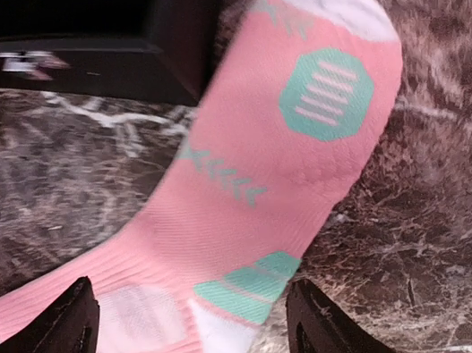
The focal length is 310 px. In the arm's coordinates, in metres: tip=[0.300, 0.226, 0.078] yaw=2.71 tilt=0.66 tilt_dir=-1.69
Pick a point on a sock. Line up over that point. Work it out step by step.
Sock: pixel (189, 279)
Going straight down, the gripper lands at: (222, 261)
Gap right in the image ≈ -0.018 m
Gap up in the image ≈ -0.011 m
Image right, in the arm's axes = (cos(yaw), sin(yaw)) = (cos(2.71), sin(2.71)) = (-0.908, 0.418)
Image up, in the arm's axes = (-sin(yaw), cos(yaw)) = (-0.418, -0.908)
Move = gap right × image right + gap up × image up = -0.018 × (-0.908, 0.418) + (-0.011) × (-0.418, -0.908) = (0.021, 0.002) m
New position = tip + move = (0.300, 0.226) + (0.021, 0.002) = (0.321, 0.228) m
Distance to move = √(0.021² + 0.002²) = 0.021 m
Lined up before moving (within 0.02 m)? 0.021 ≥ 0.02, so no
